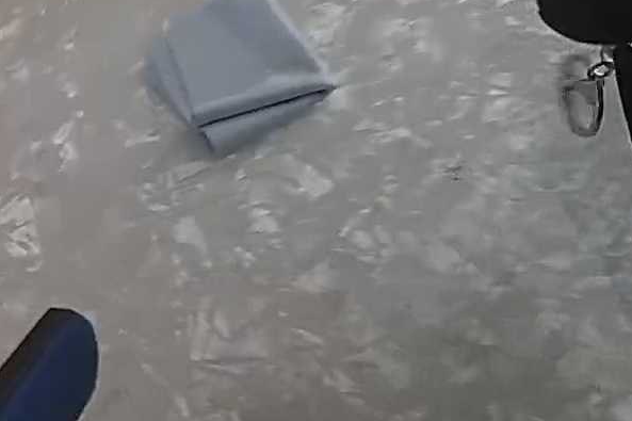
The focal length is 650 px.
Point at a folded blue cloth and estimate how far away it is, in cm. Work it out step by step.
Pixel: (240, 82)
Edge pixels: (175, 113), (295, 26)
Apparent size = sqrt((295 - 175)^2 + (113 - 26)^2) = 148 px
Physical size: about 7.4 cm
Depth = focal length * physical size / apparent size = 650 * 7.4 / 148 = 32.5 cm
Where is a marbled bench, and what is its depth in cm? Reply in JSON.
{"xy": [250, 367], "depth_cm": 24.4}
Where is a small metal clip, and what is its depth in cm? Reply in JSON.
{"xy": [581, 97], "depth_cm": 32.3}
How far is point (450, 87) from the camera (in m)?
0.32
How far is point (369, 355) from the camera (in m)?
0.25
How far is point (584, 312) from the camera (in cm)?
26.2
